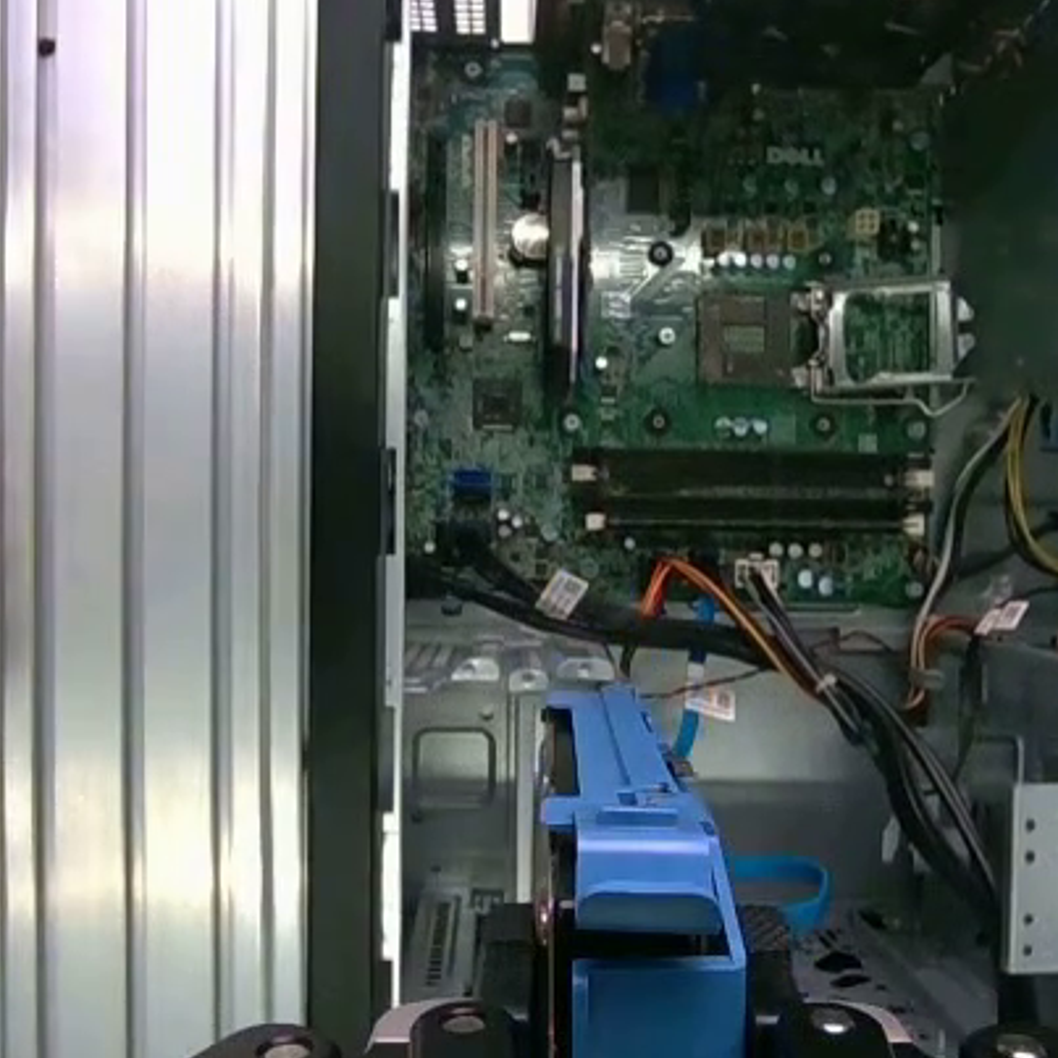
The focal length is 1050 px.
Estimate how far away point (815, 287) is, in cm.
46.5
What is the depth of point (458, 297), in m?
0.456
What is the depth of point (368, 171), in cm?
30.2
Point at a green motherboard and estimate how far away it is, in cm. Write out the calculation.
Location: (686, 442)
Endpoints: (660, 552), (681, 111)
Apparent size = √((681 − 660)² + (552 − 111)²) = 441 px
Actual size ≈ 19.9 cm
Depth = focal length × actual size ÷ apparent size = 1050 × 19.9 ÷ 441 = 47.4 cm
